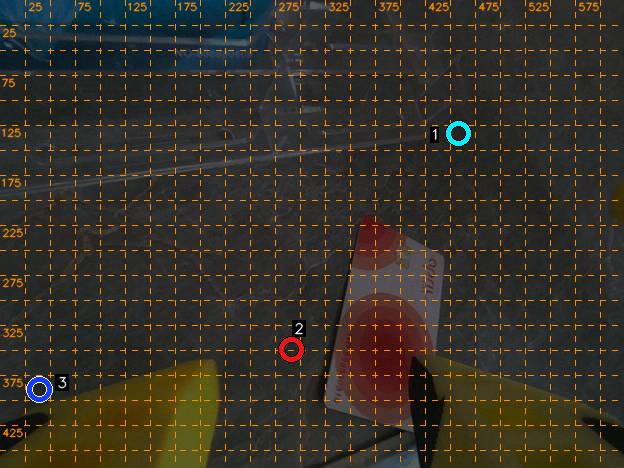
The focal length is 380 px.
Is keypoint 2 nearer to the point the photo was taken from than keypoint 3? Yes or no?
no
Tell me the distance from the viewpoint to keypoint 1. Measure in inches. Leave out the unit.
9.0
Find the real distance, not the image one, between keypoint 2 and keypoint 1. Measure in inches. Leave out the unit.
6.5
